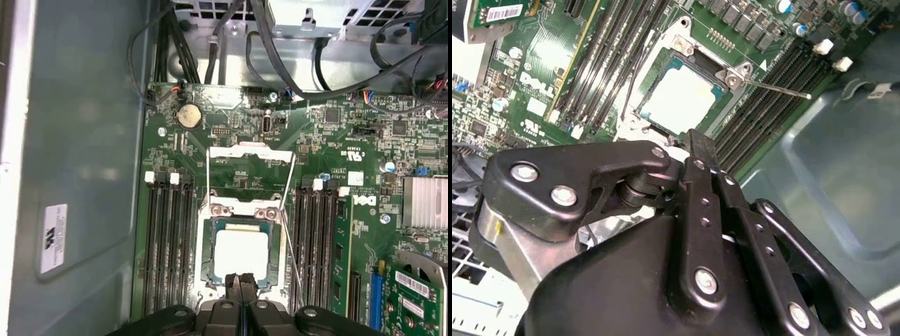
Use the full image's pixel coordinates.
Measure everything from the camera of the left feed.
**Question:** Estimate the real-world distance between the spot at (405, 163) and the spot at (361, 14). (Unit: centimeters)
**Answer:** About 13.1 cm.

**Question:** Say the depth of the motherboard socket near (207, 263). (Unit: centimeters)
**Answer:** About 23.4 cm.

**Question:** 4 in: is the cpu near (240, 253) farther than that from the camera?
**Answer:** Yes.

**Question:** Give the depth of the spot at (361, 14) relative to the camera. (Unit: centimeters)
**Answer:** About 23.1 cm.

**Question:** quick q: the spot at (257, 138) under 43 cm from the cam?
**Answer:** Yes.

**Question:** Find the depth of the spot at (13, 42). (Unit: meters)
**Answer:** About 0.093 m.

